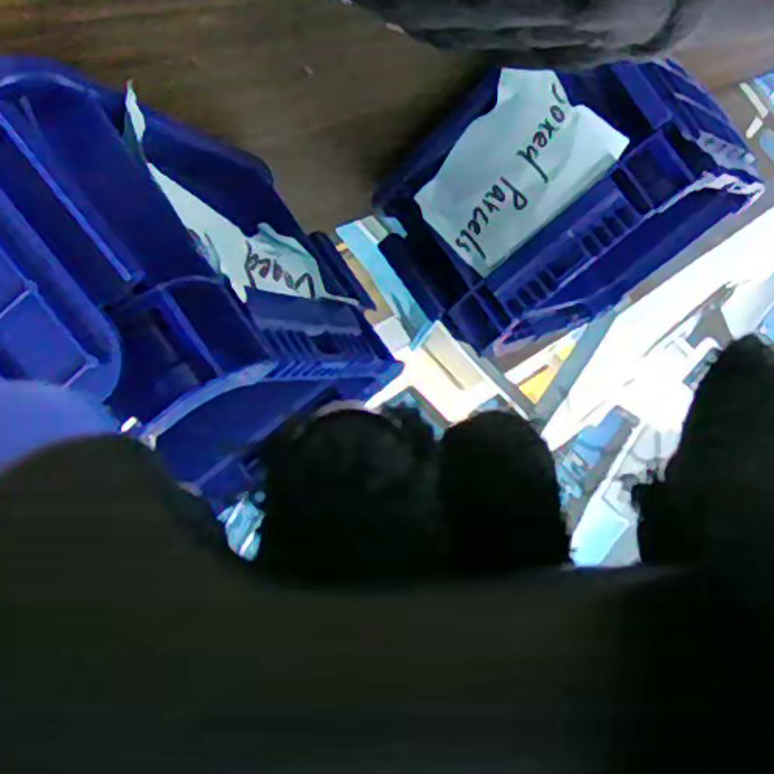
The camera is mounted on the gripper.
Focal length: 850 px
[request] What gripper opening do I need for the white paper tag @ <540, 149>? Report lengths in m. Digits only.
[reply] 0.080
